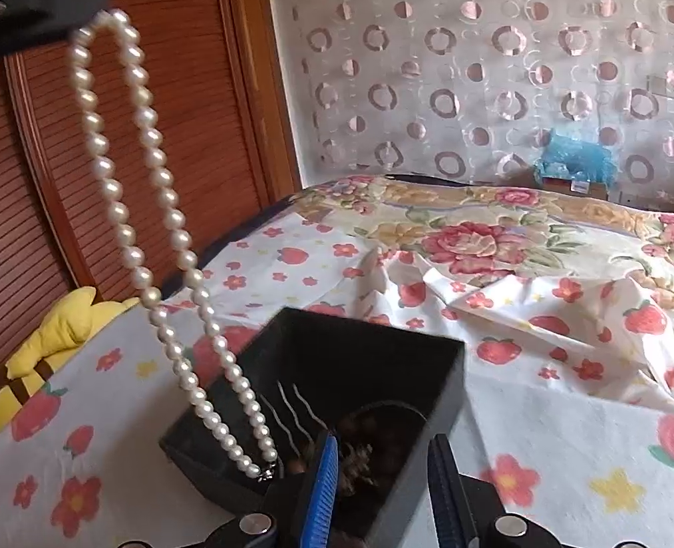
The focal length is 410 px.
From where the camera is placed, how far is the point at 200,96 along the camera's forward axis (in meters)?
1.088

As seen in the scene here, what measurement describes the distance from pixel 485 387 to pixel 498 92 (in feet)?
5.980

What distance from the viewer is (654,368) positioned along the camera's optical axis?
0.442m

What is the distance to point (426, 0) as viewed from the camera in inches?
62.80

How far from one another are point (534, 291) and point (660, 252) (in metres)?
0.467

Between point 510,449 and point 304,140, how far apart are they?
2288 millimetres

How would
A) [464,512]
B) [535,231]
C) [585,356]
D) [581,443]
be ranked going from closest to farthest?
[464,512]
[581,443]
[585,356]
[535,231]

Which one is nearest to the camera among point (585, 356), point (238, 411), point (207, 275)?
point (238, 411)

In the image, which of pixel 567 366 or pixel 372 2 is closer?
pixel 567 366

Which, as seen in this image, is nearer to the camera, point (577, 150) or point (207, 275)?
point (207, 275)

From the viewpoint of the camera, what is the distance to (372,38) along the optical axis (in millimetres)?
1818

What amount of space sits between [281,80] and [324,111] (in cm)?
32.0

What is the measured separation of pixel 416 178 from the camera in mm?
1446

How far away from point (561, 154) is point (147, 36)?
1701mm

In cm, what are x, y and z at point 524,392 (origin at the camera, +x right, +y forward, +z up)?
(12.3, 24.2, -7.6)

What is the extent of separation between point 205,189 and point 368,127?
118.9 centimetres

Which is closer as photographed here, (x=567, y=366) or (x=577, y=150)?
(x=567, y=366)

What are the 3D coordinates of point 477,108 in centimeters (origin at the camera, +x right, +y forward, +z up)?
(63.5, 176.7, 81.4)

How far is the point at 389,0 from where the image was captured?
5.481ft

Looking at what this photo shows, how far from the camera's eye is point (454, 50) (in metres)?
1.670

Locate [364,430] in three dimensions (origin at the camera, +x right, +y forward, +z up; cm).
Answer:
(1.5, 22.7, -9.1)

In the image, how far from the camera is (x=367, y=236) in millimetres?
1137

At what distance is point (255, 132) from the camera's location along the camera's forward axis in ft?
4.297
